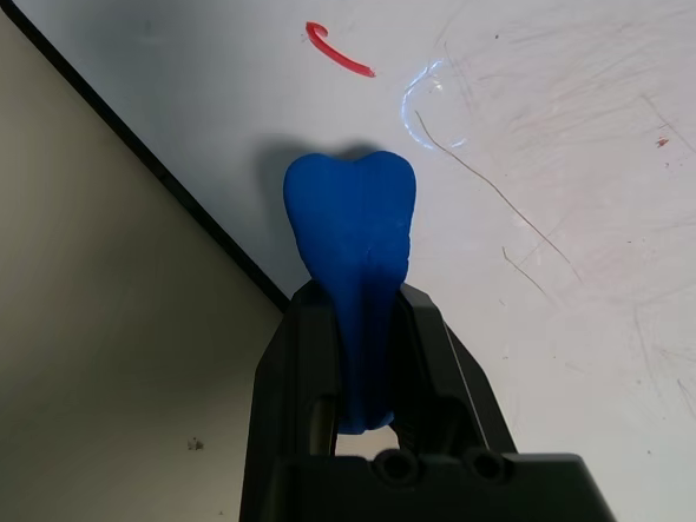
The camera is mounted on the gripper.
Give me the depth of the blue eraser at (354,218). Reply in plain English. The depth is 114mm.
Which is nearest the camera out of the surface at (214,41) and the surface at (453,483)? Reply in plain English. Should be the surface at (453,483).
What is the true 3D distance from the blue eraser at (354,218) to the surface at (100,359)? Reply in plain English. The distance is about 98mm.
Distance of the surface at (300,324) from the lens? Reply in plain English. About 98mm.
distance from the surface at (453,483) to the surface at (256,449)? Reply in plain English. ~33mm
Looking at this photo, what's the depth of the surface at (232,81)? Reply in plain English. About 127mm.
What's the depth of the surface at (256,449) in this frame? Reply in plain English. Roughly 76mm.
